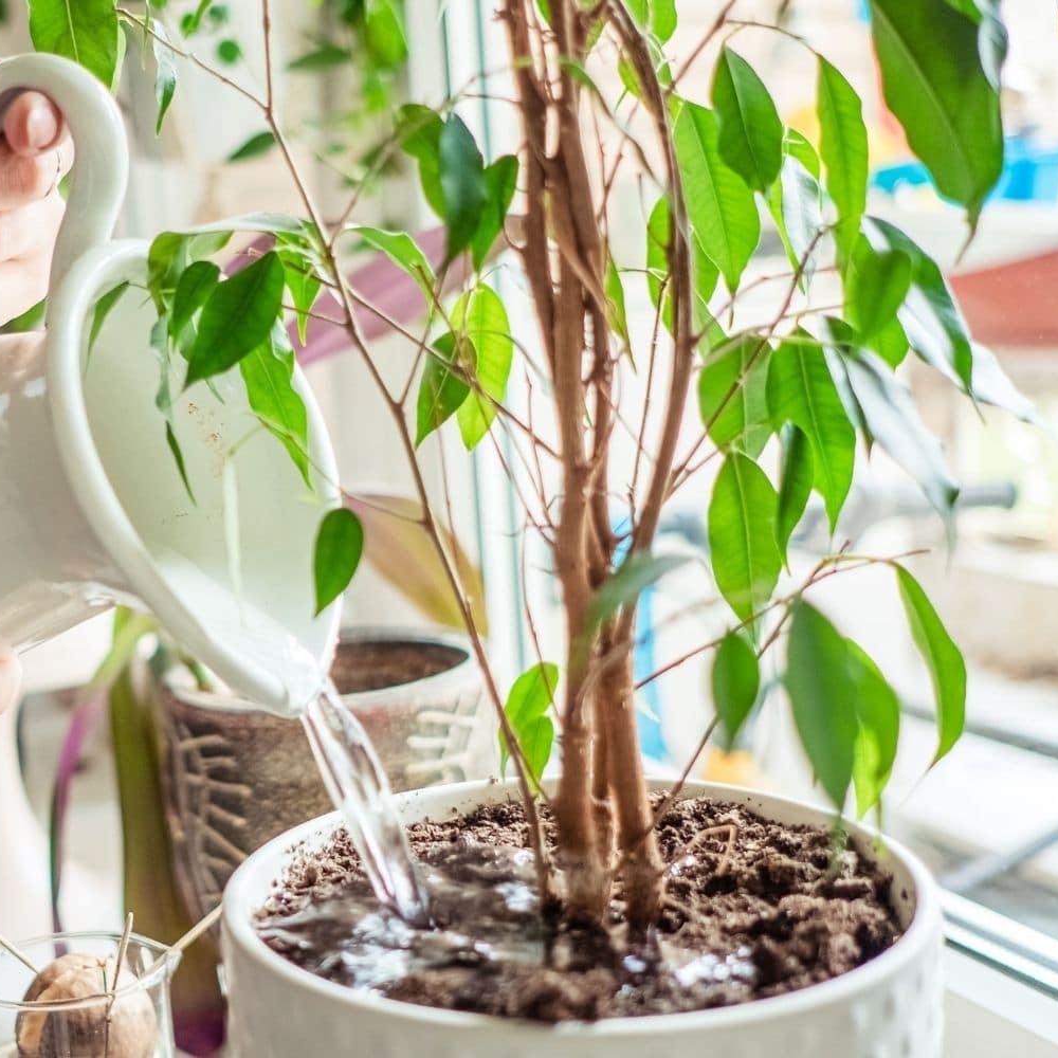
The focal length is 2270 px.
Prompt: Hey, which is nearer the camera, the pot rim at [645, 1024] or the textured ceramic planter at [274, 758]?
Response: The pot rim, it seems.

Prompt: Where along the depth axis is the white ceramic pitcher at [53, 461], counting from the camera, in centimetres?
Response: 62.1 centimetres, roughly.

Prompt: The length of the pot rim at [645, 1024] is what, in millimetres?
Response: 187 millimetres end to end.

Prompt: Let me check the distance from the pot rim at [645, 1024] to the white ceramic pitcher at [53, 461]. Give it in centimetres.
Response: Somewhere around 21.6 centimetres.

